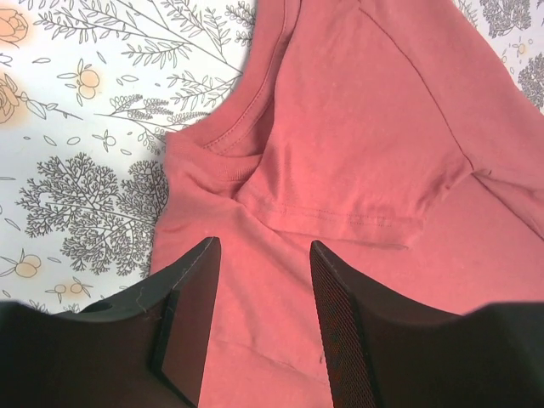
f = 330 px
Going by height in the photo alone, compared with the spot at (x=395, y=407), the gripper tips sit higher.
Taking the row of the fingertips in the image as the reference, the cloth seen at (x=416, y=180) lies above it.
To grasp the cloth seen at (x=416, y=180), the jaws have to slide right.
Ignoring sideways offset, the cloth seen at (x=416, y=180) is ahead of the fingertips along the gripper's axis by 13 centimetres.
